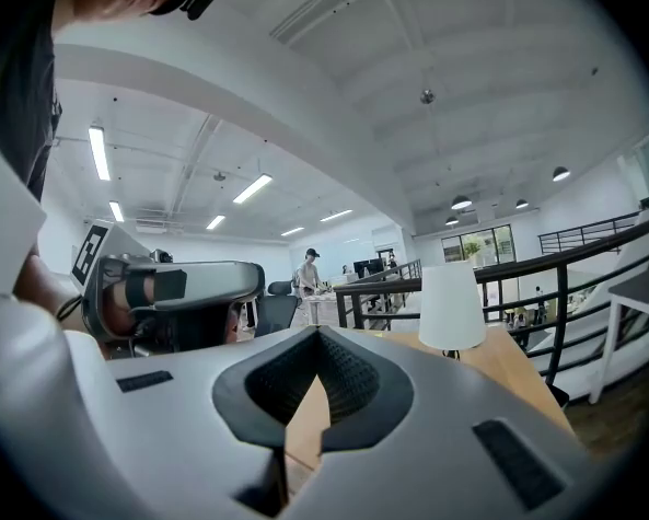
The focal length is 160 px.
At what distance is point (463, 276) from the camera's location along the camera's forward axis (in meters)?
0.292

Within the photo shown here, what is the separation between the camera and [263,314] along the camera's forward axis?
1.597 m

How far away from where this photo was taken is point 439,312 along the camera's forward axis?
313 millimetres

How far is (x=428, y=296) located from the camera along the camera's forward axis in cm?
34.0

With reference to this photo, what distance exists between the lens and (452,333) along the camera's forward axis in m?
0.289

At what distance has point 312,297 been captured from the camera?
2540mm

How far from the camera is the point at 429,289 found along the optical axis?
339mm

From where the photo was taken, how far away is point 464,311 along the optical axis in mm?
283

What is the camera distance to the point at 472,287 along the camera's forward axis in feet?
0.938
